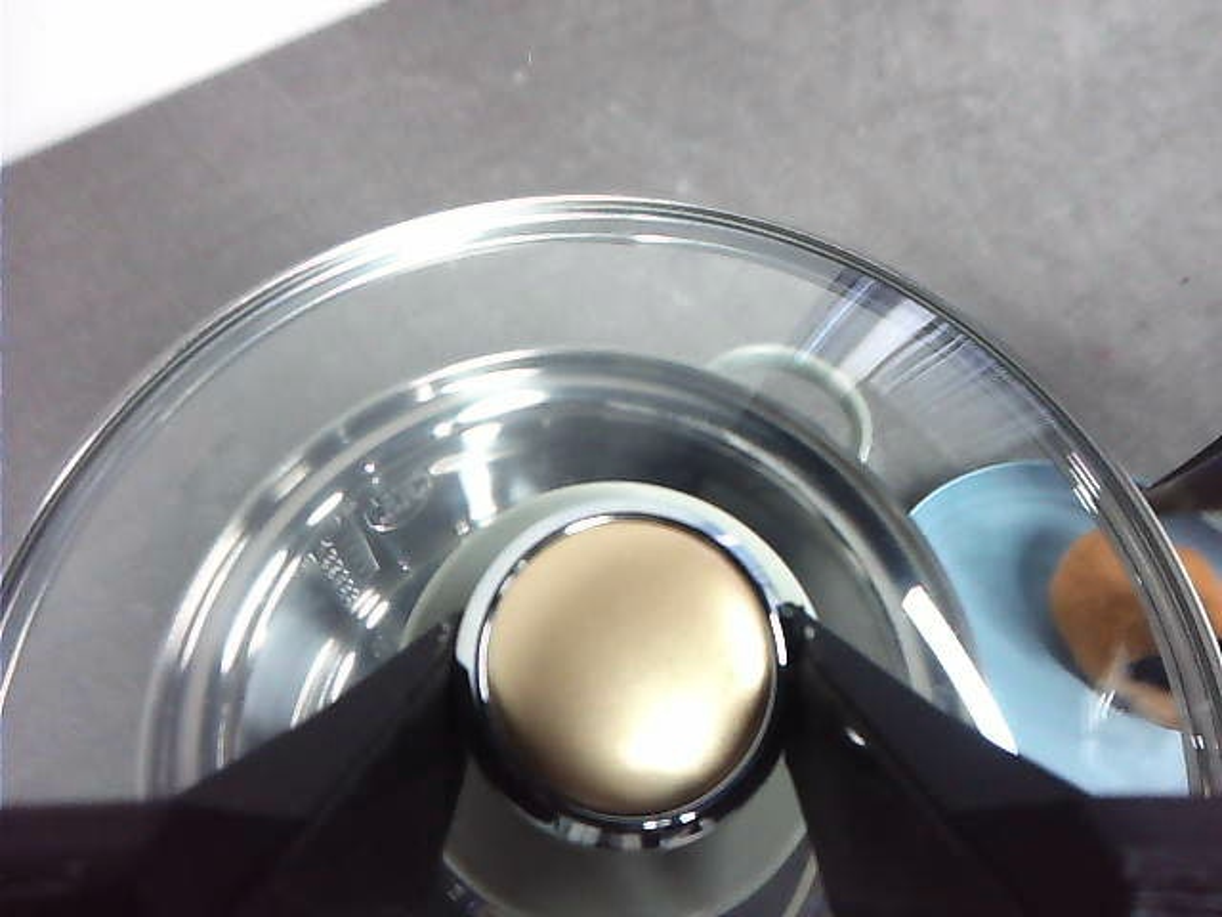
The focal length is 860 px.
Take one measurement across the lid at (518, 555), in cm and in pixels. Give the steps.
True size ≈ 22.6 cm
Edges: (18, 555), (1175, 555)
Apparent size = 1175 - 18 = 1157 px
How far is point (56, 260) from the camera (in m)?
0.511
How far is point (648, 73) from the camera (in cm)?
61.8
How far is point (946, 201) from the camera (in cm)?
55.9
